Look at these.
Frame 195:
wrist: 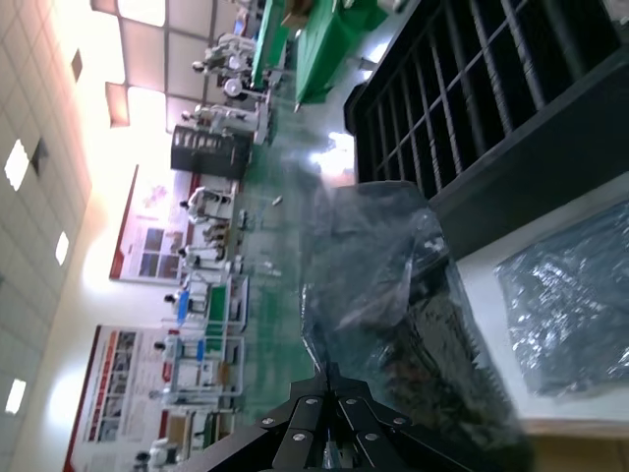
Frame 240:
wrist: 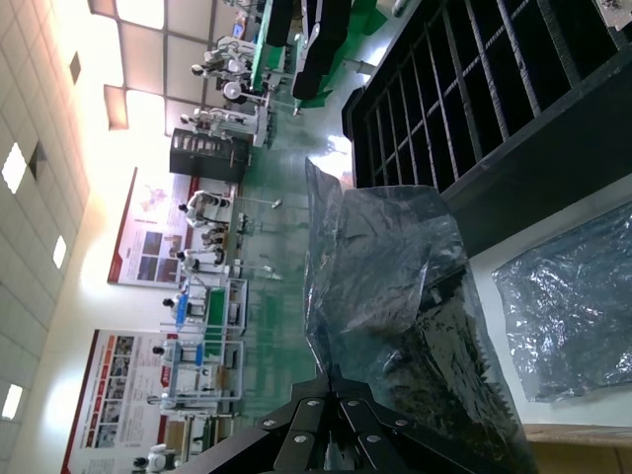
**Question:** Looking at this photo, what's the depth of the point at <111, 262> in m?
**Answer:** About 6.87 m.

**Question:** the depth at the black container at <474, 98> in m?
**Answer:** About 0.49 m.

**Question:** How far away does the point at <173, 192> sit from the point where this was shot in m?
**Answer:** About 7.47 m.

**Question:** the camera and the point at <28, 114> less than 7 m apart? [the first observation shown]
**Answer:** Yes.

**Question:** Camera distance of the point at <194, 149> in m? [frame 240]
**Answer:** About 7.16 m.

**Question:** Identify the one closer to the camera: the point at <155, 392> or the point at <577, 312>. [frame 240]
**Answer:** The point at <577, 312>.

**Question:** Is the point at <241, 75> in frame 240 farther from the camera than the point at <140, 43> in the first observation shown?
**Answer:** No.

